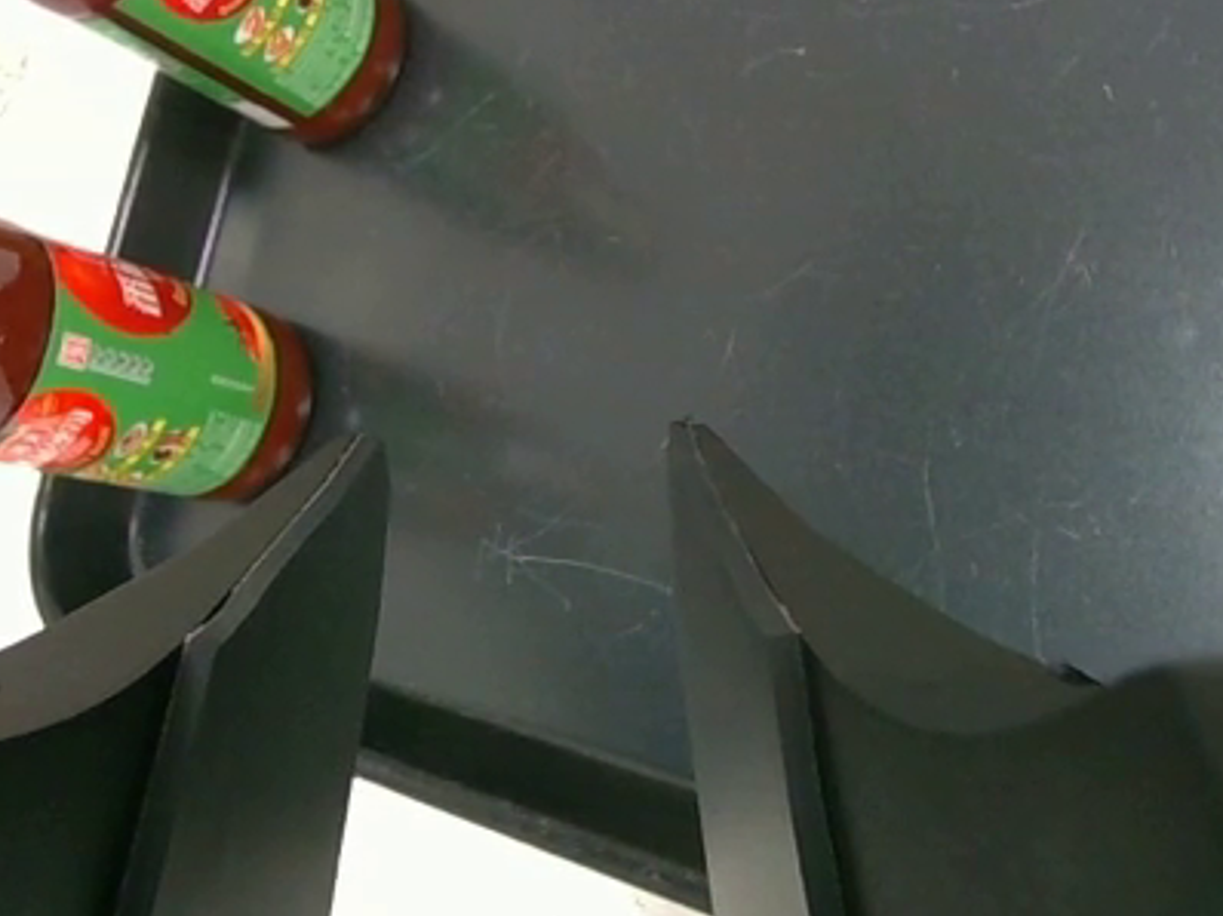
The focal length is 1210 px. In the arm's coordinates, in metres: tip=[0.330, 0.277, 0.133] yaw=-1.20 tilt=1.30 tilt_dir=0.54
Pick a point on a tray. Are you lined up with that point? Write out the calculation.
Tray: pixel (1000, 106)
Going straight down, the gripper lands at: (835, 573)
Gap right in the picture ≈ 0.046 m
Gap up in the picture ≈ 0.090 m
Picture right, in the arm's axes = (cos(yaw), sin(yaw)) = (cos(-1.20), sin(-1.20)) = (0.362, -0.932)
Picture up, in the arm's axes = (-sin(yaw), cos(yaw)) = (0.932, 0.362)
Move = gap right * picture right + gap up * picture up = 0.046 * (0.362, -0.932) + 0.090 * (0.932, 0.362) = (0.101, -0.010) m
New position = tip + move = (0.330, 0.277) + (0.101, -0.010) = (0.431, 0.267) m
Length of the move = sqrt(0.101^2 + (-0.010)^2) = 0.101 m
Lined up (within 0.02 m)? 0.101 >= 0.02, so no
